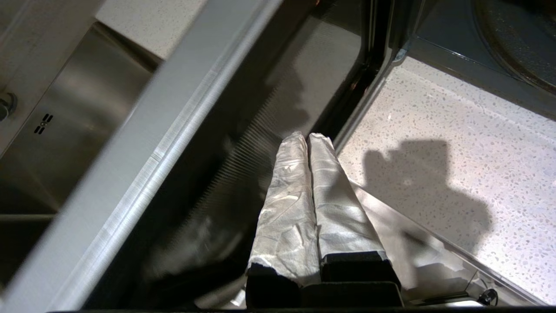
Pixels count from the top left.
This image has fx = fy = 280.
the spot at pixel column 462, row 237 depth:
31.9cm
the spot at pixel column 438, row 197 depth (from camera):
33.3cm
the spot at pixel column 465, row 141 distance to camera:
33.8cm
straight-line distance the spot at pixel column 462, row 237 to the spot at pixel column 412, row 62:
22.7cm
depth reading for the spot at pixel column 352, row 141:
37.3cm
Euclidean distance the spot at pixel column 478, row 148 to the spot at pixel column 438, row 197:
7.6cm
